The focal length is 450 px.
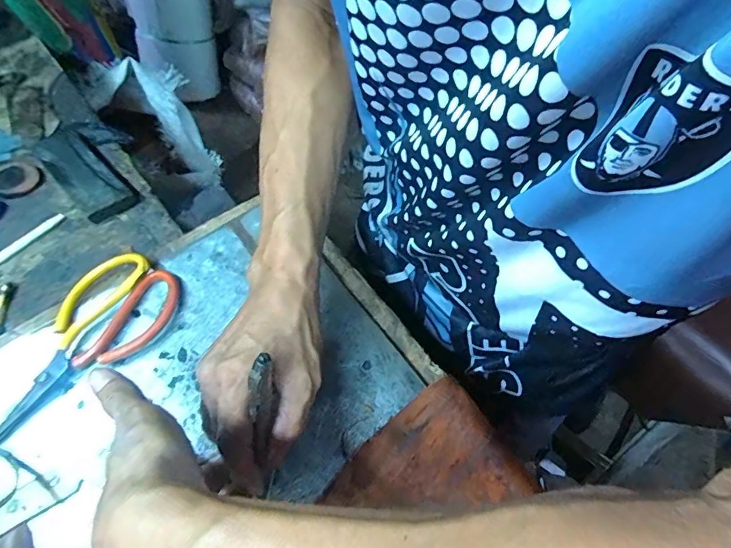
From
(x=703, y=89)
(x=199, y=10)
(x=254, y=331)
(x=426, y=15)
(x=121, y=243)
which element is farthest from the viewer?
(x=199, y=10)

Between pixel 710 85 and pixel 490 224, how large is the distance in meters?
0.132

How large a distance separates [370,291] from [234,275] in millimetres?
128

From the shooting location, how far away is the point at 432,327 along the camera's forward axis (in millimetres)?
469

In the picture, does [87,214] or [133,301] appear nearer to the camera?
[133,301]

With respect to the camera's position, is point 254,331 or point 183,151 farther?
point 183,151

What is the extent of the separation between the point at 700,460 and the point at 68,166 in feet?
4.007

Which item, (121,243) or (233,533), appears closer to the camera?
(233,533)

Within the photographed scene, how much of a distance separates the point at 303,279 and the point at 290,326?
3.6 cm

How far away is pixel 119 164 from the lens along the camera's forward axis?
1.885 ft

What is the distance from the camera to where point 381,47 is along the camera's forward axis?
0.248 m

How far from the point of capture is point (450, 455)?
1.111ft

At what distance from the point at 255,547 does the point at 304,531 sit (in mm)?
17

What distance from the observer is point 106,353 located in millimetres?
392

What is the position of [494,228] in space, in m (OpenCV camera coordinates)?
(0.075, -0.026, 0.253)

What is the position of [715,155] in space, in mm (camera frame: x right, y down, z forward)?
(126, -43, 151)

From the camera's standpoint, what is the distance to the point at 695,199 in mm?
164

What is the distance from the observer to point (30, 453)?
36.3 cm

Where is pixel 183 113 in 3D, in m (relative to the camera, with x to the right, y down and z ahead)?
(-0.355, -0.317, 0.922)

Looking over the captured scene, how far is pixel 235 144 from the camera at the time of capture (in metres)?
1.882

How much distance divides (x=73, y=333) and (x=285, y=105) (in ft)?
0.860

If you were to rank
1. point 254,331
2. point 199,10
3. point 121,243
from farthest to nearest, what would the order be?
point 199,10, point 121,243, point 254,331

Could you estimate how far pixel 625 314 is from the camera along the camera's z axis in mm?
235
